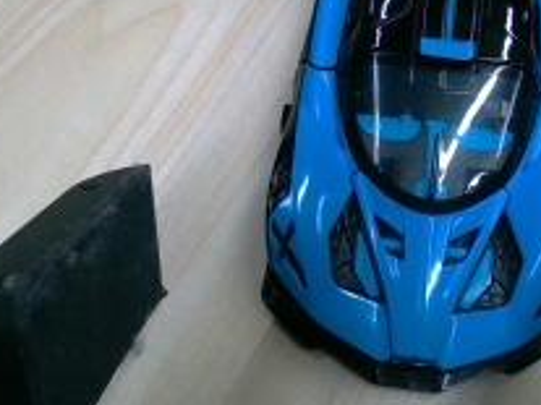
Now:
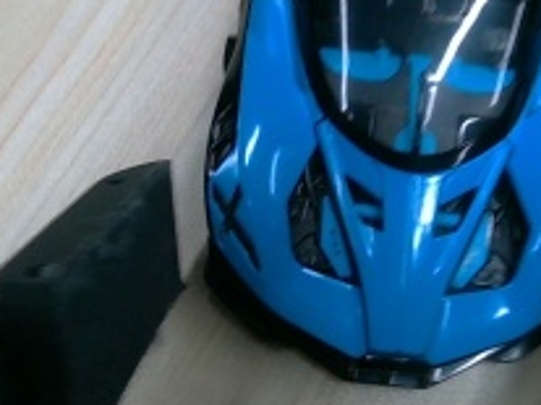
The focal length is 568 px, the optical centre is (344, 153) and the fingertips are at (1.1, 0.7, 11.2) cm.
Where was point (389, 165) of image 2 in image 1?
[410, 208]
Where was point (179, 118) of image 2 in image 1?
[241, 162]
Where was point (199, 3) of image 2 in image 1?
[258, 68]
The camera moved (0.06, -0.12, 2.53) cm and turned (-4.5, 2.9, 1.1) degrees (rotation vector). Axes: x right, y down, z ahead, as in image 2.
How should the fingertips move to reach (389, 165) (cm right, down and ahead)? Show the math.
In image 1: (410, 208)
Lens distortion: small
With the camera's turn undone = (410, 208) rotated by (4.5, -2.9, -1.1) degrees = (381, 162)
Parallax in x = 381 - 389 = -8 px, too small to triangulate
Estimated depth ≈ 9.0 cm
Right of the camera = (x - centre x) * depth / focal length = (389 - 344) * 9.0 / 568 = 0.7 cm
Down from the camera = (y - centre y) * depth / focal length = (165 - 153) * 9.0 / 568 = 0.2 cm
From the fingertips = (right, down, depth) - fingertips = (0.7, 0.2, 9.0) - (1.1, 0.7, 11.2) = (-0.4, -0.5, -2.2) cm
Would closing now pinch that exact spot? maybe
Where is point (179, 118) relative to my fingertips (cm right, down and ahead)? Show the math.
In image 1: (241, 162)
Lens distortion: small
With the camera's turn undone = (241, 162) rotated by (4.5, -2.9, -1.1) degrees = (211, 119)
Parallax in x = 211 - 179 = 32 px
Pixels from centre = 211 - 344 = -133 px
Depth = (focal length * move right - pixels from centre * move ahead) / parallax = (568 * 0.06 - (-133) * 2.53) / 32 = (34.08 - (-336.49)) / 32 = 370.57 / 32 = 11.6 cm
Right of the camera = (x - centre x) * depth / focal length = (179 - 344) * 11.6 / 568 = -3.4 cm
Down from the camera = (y - centre y) * depth / focal length = (118 - 153) * 11.6 / 568 = -0.7 cm
From the fingertips = (right, down, depth) - fingertips = (-3.4, -0.7, 11.6) - (1.1, 0.7, 11.2) = (-4.5, -1.4, 0.4) cm
Would closing now pinch that exact spot? maybe
